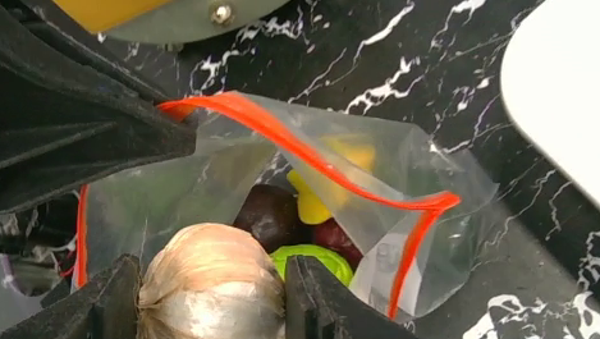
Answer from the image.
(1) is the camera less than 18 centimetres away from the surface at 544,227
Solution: No.
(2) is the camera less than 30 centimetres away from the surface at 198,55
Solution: No.
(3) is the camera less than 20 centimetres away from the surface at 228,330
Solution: Yes.
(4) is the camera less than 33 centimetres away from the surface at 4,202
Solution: Yes.
